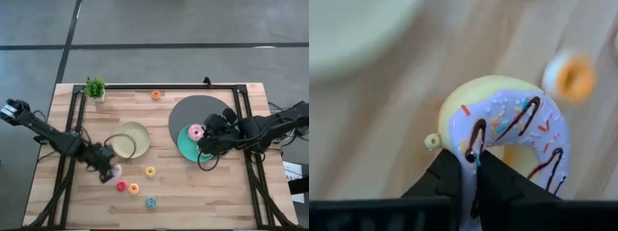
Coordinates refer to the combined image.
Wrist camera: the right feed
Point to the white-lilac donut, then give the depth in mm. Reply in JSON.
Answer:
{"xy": [514, 137], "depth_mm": 107}

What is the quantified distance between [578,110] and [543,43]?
0.264ft

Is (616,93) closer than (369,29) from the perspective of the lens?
No

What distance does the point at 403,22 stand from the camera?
162 millimetres

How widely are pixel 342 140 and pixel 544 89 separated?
0.581 feet

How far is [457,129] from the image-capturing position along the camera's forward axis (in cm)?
9.0

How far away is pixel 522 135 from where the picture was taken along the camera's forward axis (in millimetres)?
110

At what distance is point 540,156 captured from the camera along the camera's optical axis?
11.7 centimetres

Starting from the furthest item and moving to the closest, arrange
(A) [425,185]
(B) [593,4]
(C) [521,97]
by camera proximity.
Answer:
1. (B) [593,4]
2. (C) [521,97]
3. (A) [425,185]

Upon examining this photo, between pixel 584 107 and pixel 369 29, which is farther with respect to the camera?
pixel 584 107

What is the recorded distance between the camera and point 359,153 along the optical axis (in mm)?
165

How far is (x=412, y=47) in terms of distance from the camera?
0.175 m

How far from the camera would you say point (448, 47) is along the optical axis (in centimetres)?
18.6

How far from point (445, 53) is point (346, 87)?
8.3 cm

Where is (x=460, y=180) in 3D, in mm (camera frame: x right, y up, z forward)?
(-1, -22, 74)

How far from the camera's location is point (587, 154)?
0.814ft

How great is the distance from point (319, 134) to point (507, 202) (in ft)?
0.495

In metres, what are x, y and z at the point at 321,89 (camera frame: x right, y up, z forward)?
(-0.103, 0.019, 0.153)
